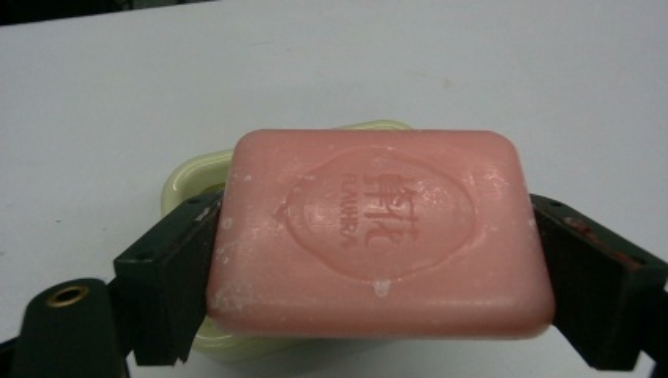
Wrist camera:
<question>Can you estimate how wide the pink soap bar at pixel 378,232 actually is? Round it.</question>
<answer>That'd be about 5 centimetres.</answer>
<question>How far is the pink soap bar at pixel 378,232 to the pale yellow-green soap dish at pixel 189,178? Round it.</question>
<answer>Approximately 11 centimetres.</answer>
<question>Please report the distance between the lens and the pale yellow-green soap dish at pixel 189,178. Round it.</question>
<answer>It's roughly 15 centimetres from the lens.</answer>
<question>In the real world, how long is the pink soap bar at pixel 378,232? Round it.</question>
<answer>Approximately 7 centimetres.</answer>
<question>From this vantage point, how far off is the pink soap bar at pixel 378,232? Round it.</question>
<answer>Roughly 8 centimetres.</answer>
